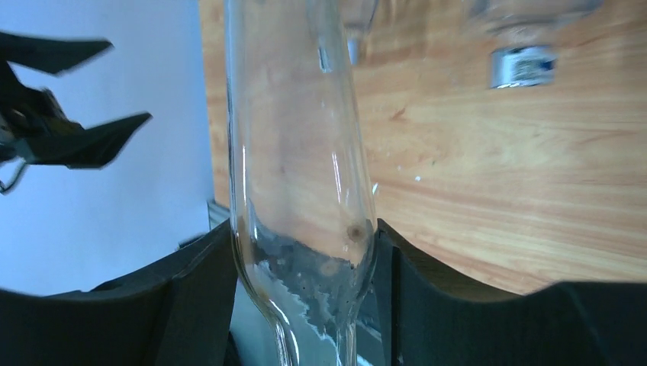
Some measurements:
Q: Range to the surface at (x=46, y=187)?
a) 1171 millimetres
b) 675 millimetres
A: b
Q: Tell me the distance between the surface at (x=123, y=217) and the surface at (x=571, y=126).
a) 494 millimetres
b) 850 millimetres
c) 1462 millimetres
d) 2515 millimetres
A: b
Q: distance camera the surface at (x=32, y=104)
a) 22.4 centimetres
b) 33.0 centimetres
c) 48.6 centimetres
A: b
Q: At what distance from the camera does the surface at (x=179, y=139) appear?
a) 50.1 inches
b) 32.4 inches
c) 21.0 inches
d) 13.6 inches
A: b
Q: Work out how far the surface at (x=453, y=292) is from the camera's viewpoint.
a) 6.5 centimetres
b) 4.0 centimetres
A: a
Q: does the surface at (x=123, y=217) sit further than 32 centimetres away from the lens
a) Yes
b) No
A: a
